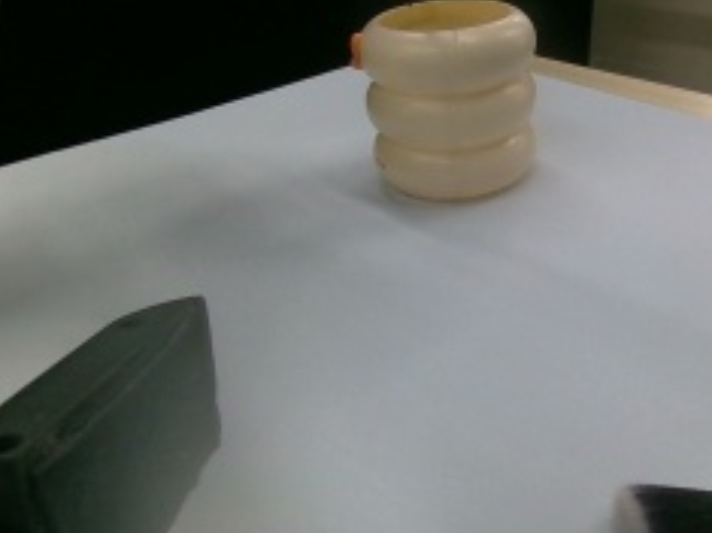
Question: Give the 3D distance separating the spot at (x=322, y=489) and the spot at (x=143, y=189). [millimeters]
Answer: 312 millimeters

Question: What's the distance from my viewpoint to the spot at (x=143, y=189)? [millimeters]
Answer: 481 millimeters

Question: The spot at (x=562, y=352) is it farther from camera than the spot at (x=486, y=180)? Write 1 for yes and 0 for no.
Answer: 0

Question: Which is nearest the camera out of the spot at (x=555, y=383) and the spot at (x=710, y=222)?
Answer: the spot at (x=555, y=383)

